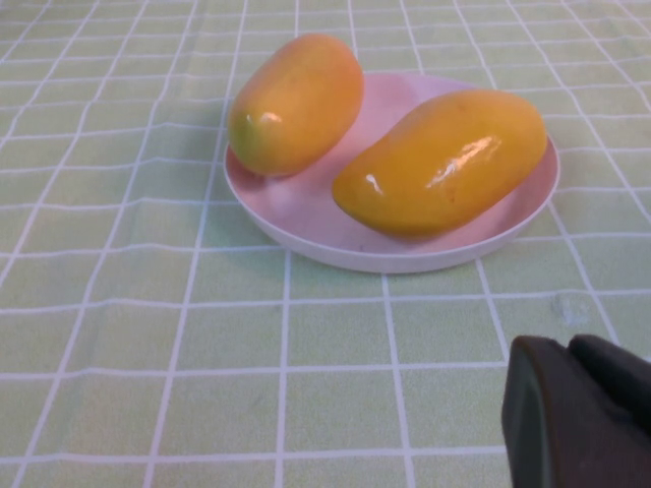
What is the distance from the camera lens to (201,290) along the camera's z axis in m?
0.300

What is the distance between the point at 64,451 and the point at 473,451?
155 mm

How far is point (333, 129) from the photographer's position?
0.318m

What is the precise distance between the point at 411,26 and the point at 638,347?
35.6 centimetres

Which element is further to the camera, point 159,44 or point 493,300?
point 159,44

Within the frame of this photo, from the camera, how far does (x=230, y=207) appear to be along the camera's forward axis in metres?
0.348

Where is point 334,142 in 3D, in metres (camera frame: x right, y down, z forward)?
(0.007, -0.060, 0.334)

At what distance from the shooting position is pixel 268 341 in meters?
0.274

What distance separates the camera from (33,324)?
288 mm

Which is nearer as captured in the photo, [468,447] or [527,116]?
[468,447]

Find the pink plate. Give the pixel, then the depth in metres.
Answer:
(407, 259), 0.293 metres

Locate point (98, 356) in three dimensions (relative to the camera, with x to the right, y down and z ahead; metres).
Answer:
(-0.098, 0.046, 0.272)

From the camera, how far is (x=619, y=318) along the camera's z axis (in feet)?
0.908

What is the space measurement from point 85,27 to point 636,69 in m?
0.456

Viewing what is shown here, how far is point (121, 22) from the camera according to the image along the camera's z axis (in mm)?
556

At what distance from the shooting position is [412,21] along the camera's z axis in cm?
53.6

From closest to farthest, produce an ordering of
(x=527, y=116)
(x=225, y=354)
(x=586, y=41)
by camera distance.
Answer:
(x=225, y=354), (x=527, y=116), (x=586, y=41)

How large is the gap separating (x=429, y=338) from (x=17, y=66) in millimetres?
414
